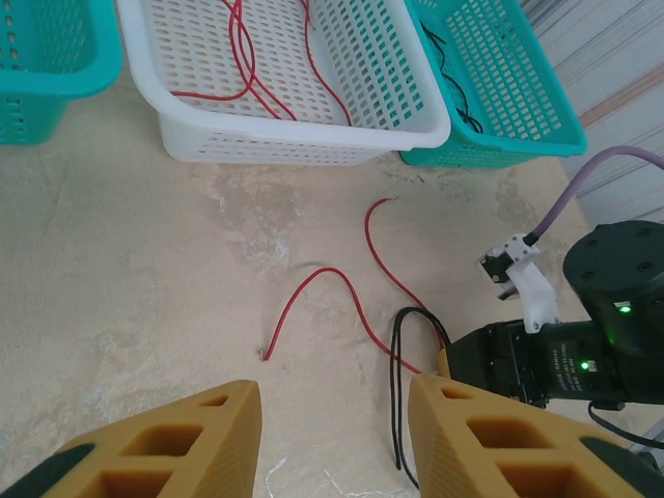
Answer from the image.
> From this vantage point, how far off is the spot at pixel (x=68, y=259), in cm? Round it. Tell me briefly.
About 27 cm from the camera.
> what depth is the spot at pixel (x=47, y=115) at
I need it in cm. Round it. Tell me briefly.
About 24 cm.
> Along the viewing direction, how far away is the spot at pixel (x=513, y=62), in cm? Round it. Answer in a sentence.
The camera is 57 cm from the spot at pixel (x=513, y=62).
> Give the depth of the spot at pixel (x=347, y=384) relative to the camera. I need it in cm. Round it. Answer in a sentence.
That's 34 cm.
